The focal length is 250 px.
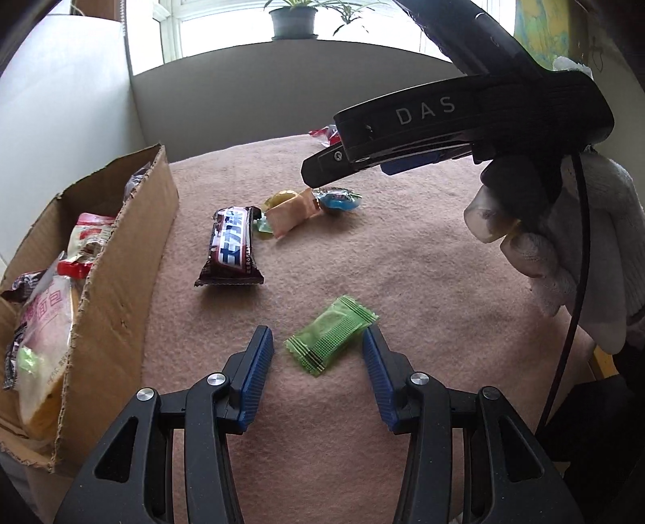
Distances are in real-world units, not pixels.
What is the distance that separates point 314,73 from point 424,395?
2.641 ft

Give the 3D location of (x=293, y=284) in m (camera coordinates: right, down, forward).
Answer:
(-0.015, 0.010, 0.147)

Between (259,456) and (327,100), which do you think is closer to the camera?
(259,456)

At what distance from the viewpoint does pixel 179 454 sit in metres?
0.078

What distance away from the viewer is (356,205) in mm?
187

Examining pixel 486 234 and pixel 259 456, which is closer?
pixel 259 456

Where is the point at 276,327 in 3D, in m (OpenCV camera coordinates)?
(-0.022, 0.031, 0.128)

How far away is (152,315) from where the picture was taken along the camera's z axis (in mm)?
130

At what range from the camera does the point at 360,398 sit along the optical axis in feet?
0.333

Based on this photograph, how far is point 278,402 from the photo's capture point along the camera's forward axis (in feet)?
0.328

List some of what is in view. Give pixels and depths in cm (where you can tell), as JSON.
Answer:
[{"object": "cardboard box", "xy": [120, 258], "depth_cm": 9.8}, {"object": "green candy packet", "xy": [331, 333], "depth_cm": 12.1}, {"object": "potted plant", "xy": [294, 20]}, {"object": "chocolate bar", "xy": [231, 248], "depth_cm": 14.4}]

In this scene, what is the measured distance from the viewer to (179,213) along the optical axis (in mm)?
204

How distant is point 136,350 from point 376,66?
35.63 inches

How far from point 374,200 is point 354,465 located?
19.7 centimetres

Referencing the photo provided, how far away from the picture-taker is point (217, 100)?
547 millimetres

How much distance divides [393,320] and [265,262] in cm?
8.7

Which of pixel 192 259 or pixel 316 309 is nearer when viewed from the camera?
pixel 316 309

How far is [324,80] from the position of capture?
59.9 centimetres
